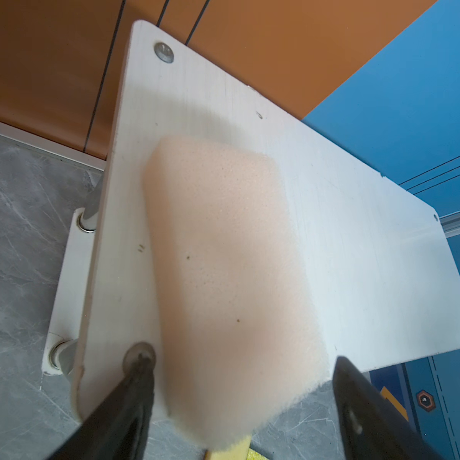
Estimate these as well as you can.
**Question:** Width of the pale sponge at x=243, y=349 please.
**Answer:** 7 centimeters

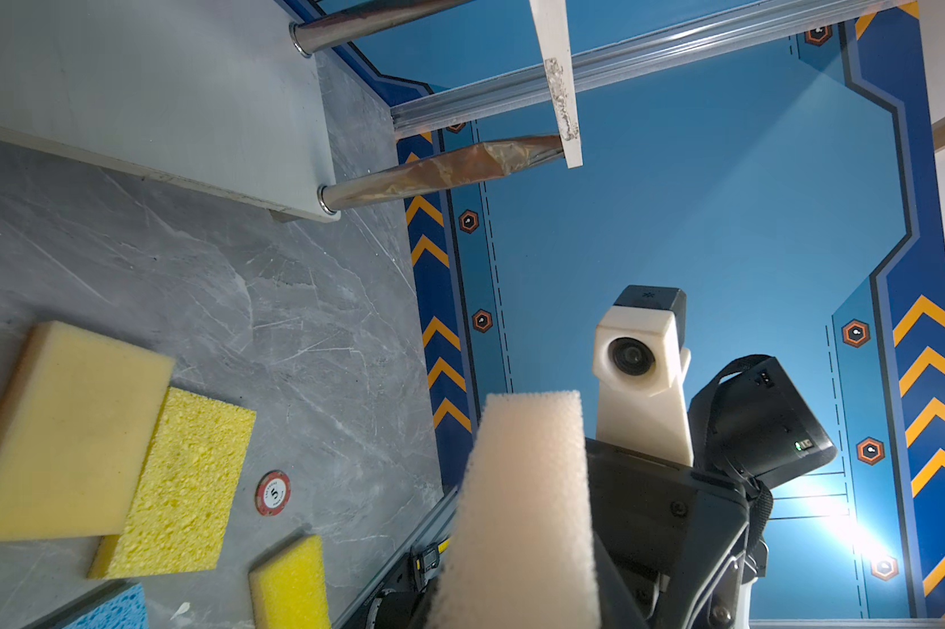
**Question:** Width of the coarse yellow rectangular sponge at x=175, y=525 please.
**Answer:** 7 centimeters

